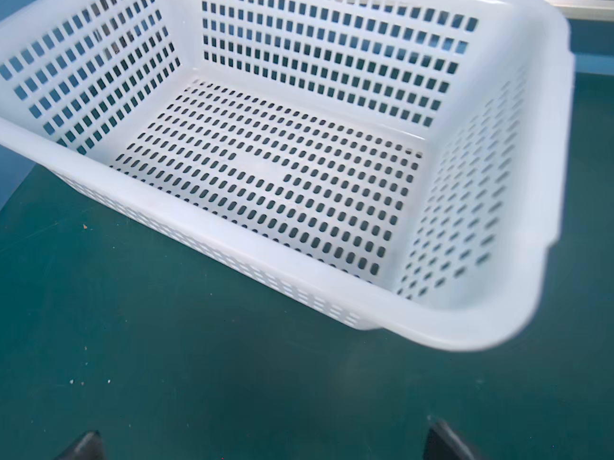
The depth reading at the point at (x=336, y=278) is 123 mm.
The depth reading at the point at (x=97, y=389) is 182 mm.
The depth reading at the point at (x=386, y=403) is 198 mm.
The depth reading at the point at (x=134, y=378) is 188 mm.
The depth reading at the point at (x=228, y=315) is 217 mm.
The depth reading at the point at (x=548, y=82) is 198 mm.
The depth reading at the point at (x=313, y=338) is 214 mm.
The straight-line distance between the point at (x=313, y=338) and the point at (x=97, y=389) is 144 mm.
